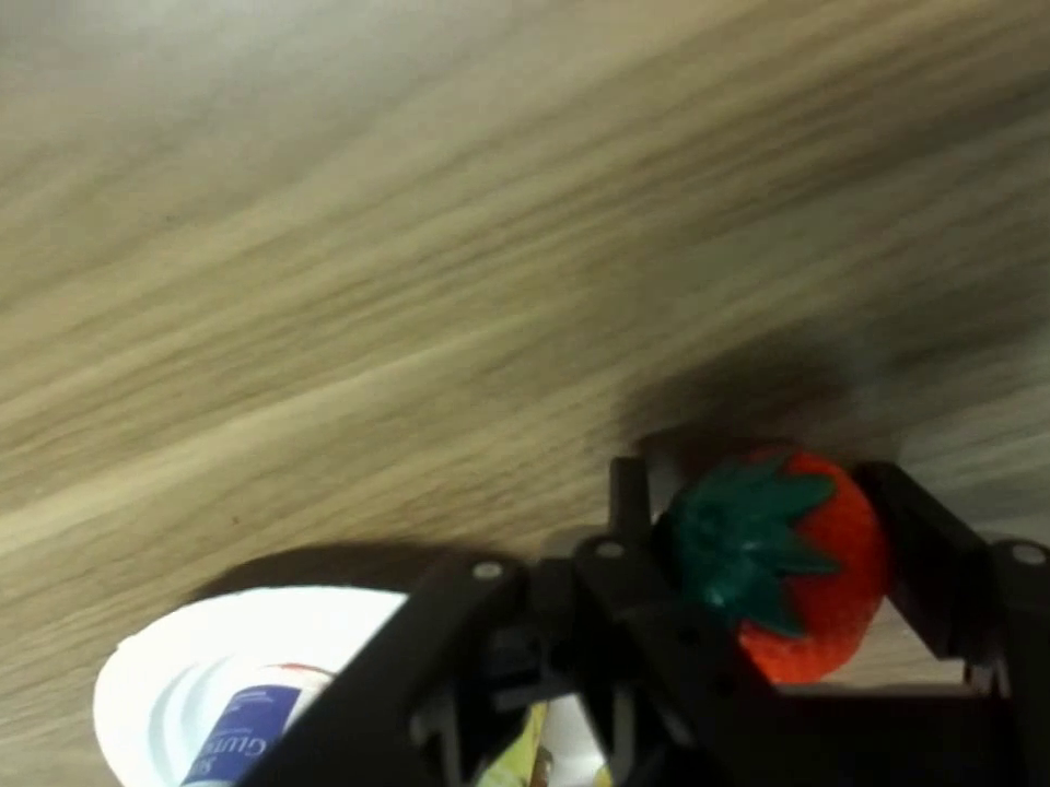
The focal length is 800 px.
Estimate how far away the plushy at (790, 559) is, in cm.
13.8
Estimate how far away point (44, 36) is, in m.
0.14
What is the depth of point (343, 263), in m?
0.15
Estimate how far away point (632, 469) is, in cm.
15.5
